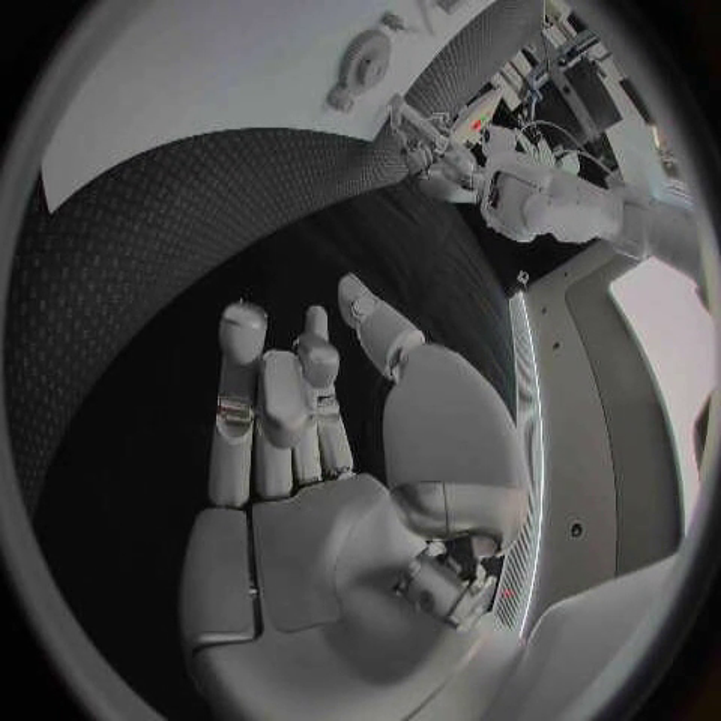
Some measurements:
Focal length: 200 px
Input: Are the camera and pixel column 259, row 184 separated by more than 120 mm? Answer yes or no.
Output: Yes
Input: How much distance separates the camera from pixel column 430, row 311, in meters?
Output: I'd estimate 1.238 m.
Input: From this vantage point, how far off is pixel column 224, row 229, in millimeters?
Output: Its depth is about 173 mm.
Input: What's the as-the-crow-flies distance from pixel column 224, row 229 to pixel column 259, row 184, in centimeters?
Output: The distance is about 5.2 cm.
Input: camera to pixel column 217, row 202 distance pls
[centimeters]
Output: That's 13.8 cm.
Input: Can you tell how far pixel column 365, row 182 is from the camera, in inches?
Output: Somewhere near 16.0 in.
